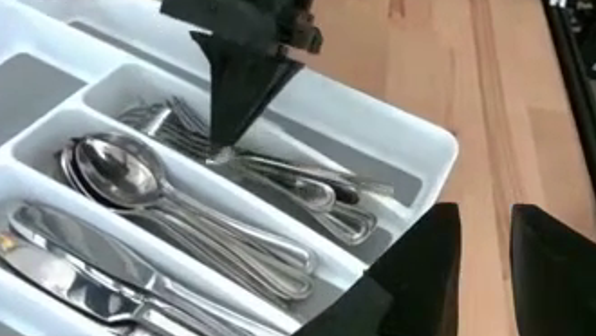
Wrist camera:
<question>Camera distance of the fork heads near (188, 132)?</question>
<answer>46.1 cm</answer>
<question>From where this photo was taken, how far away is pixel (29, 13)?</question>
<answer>52.3 cm</answer>
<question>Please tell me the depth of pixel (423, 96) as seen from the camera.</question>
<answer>54.7 cm</answer>
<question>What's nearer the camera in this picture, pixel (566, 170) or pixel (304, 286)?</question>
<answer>Pixel (304, 286)</answer>
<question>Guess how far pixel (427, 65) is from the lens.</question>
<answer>57.7 cm</answer>
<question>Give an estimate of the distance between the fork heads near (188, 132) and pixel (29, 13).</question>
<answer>18.1 cm</answer>
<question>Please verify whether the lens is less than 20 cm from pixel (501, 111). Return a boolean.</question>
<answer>False</answer>
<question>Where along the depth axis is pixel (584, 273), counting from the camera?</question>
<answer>7.0 cm</answer>
